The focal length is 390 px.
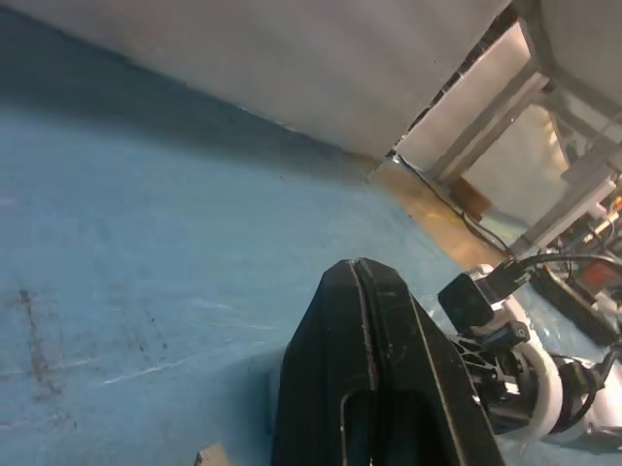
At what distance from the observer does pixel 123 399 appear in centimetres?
17.5

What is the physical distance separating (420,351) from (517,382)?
214 millimetres

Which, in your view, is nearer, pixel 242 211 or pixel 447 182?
pixel 242 211

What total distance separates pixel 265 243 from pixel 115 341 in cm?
17.2

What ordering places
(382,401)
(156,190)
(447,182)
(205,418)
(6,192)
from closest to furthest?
(382,401), (205,418), (6,192), (156,190), (447,182)

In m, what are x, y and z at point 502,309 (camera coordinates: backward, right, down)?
(-0.274, 0.136, 0.052)

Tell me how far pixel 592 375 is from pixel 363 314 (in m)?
0.27

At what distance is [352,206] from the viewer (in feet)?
1.86

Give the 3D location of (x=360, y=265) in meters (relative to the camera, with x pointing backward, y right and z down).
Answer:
(-0.090, 0.011, 0.007)

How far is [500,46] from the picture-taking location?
90.2 cm

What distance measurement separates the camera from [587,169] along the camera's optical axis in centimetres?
91.7

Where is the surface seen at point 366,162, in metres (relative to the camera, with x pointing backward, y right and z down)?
(-0.855, 0.120, -0.165)

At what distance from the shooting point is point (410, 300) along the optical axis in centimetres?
7.6

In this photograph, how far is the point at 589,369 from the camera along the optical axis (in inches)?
10.20

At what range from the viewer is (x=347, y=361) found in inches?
2.51

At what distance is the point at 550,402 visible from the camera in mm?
234

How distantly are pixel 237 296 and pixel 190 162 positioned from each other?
17.9cm

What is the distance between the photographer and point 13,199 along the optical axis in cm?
22.5

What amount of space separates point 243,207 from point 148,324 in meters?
0.18

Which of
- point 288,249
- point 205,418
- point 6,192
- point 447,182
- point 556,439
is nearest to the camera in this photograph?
point 205,418

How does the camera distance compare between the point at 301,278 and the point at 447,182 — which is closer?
the point at 301,278

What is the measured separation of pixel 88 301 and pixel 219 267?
0.316 ft

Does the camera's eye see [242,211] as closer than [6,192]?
No
